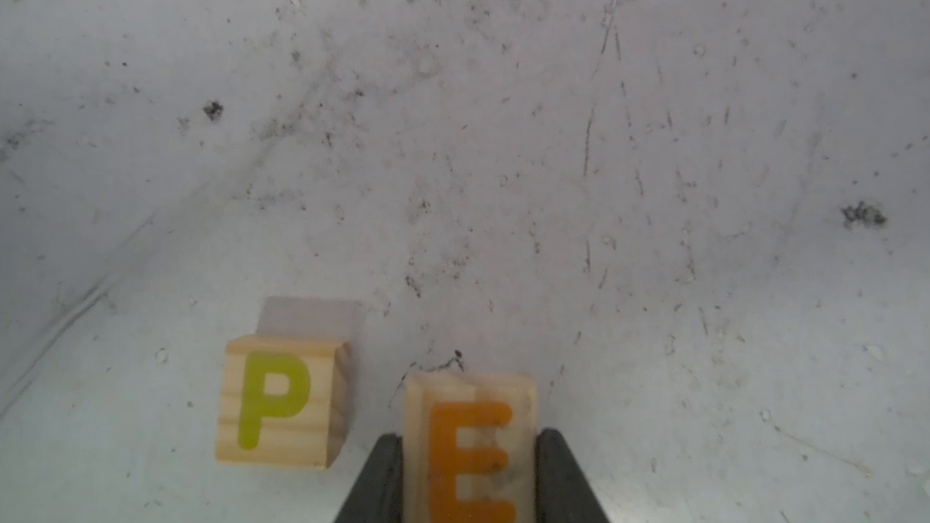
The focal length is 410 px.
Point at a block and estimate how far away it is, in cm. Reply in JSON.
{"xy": [471, 416], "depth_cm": 8.8}
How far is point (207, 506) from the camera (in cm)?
12.0
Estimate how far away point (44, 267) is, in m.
0.130
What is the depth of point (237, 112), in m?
0.133
